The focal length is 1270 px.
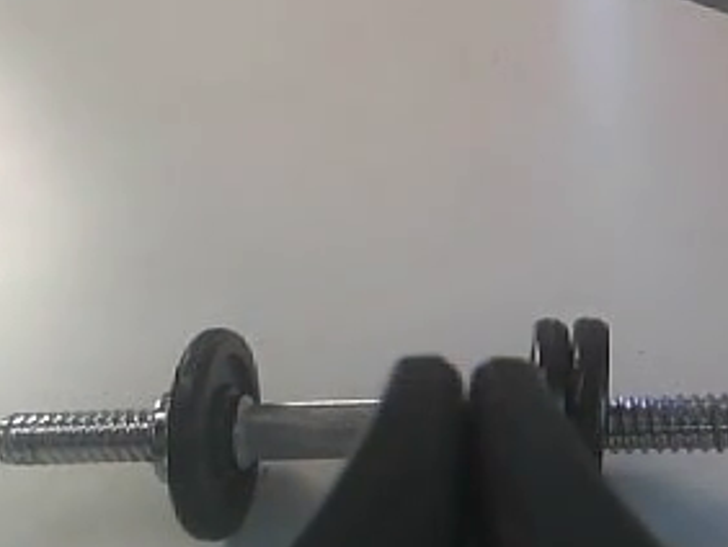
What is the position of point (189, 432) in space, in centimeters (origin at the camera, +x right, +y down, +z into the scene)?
(-7.5, 6.8, 57.3)

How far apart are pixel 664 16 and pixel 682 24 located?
0.64 inches

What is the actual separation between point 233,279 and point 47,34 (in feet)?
1.278

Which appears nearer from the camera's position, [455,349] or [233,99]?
[455,349]

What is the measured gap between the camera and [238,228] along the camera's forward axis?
0.787 meters

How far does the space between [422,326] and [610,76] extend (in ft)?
0.829

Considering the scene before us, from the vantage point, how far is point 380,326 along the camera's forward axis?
695mm

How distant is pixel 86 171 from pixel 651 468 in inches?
17.71

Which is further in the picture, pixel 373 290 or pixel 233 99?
pixel 233 99

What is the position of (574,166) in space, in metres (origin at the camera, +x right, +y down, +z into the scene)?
(0.128, -0.065, 0.767)

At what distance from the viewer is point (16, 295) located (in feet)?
2.557

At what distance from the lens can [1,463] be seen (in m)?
0.677

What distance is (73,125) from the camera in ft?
3.009

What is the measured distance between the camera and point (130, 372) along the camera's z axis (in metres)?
0.708

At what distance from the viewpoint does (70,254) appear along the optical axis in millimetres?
800

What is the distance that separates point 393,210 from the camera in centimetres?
77.0

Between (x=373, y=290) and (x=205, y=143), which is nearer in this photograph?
(x=373, y=290)

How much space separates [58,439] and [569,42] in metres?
0.450

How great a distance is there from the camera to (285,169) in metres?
0.825

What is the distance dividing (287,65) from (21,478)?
379 mm

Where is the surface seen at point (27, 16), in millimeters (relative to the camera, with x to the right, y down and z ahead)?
(-280, -214, 1065)
